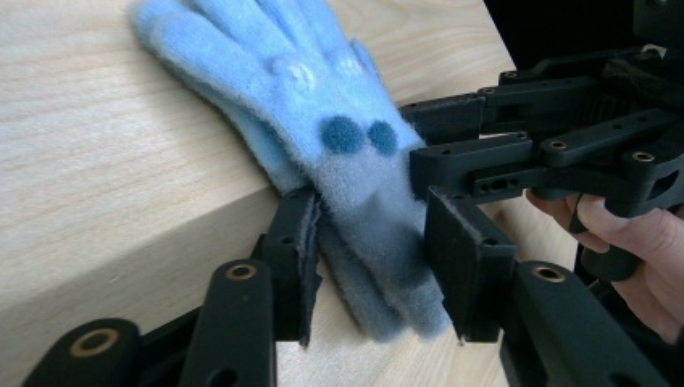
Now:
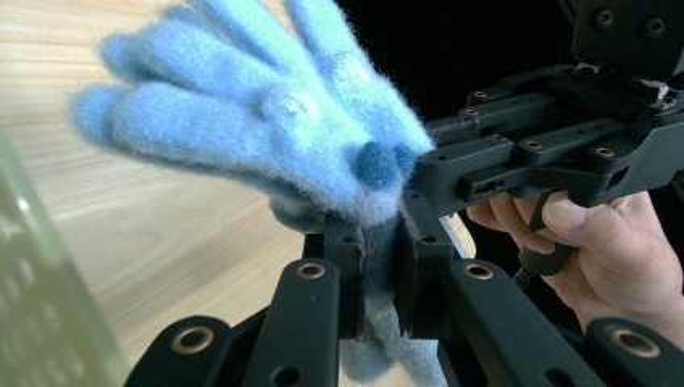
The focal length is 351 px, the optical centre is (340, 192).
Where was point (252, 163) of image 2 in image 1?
moved
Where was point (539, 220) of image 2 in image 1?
moved
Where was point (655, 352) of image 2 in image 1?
on the gripper
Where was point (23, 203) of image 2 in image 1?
out of view
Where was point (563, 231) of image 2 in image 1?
moved
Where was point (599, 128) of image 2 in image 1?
moved
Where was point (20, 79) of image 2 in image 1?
out of view
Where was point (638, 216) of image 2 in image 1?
out of view
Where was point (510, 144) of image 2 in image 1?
moved
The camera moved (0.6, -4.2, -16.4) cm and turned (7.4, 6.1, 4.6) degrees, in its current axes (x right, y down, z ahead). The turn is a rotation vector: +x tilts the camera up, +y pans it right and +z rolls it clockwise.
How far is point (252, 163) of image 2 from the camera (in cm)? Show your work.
Match in image 1: it moved, so can't triangulate
Estimated depth ≈ 8.2 cm
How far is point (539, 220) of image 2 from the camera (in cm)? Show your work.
Match in image 1: it moved, so can't triangulate
Estimated depth ≈ 15.7 cm
